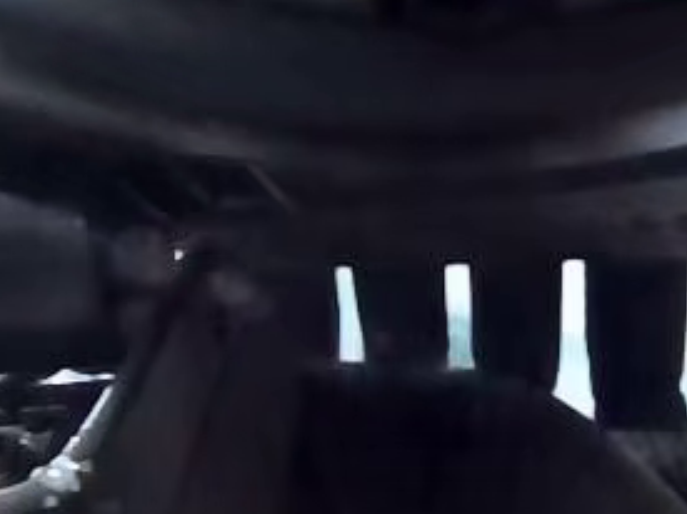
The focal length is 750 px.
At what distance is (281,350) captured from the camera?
0.079 metres

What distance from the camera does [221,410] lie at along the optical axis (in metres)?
0.071

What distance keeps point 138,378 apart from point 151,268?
0.011 meters

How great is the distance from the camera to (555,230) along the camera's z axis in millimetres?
71

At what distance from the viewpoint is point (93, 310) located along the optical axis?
2.67 inches

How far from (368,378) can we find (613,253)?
3.2cm

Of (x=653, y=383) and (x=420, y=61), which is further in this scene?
(x=653, y=383)

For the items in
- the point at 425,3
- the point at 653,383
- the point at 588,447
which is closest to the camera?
the point at 425,3

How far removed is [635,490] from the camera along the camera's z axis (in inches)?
2.98

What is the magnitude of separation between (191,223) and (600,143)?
36 millimetres

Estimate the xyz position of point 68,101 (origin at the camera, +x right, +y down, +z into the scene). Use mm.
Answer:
(-21, -11, 61)

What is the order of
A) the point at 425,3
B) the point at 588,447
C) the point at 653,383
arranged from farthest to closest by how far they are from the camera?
the point at 653,383 > the point at 588,447 > the point at 425,3

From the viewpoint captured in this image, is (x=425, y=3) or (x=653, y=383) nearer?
(x=425, y=3)

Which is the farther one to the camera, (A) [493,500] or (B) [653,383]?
(B) [653,383]

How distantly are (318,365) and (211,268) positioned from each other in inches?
0.92

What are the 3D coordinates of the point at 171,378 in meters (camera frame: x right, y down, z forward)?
(-0.015, 0.011, 0.066)

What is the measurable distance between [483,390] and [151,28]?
0.053 m

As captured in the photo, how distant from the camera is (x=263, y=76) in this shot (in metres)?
0.060

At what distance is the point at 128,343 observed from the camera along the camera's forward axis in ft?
0.221

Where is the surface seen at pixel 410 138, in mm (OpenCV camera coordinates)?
(5, -9, 62)

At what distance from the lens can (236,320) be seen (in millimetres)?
75

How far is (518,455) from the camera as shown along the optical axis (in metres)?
0.079
